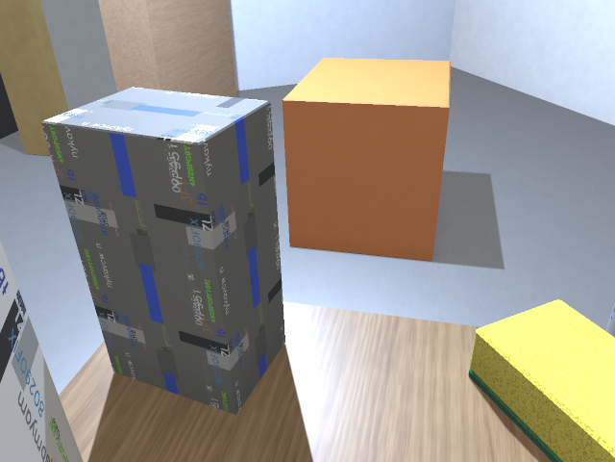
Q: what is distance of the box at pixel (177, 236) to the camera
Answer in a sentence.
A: The distance between the camera and the box at pixel (177, 236) comes out to 25.3 cm.
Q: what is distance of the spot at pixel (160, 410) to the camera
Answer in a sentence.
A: The distance between the camera and the spot at pixel (160, 410) comes out to 31.0 cm.
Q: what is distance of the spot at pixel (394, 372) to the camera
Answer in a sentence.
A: The distance between the camera and the spot at pixel (394, 372) comes out to 33.1 cm.
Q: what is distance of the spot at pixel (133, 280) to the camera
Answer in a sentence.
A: The distance between the camera and the spot at pixel (133, 280) comes out to 28.4 cm.
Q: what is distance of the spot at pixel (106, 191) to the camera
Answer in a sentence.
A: The distance between the camera and the spot at pixel (106, 191) comes out to 25.9 cm.
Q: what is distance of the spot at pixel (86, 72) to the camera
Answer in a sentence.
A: The distance between the camera and the spot at pixel (86, 72) comes out to 313.1 cm.
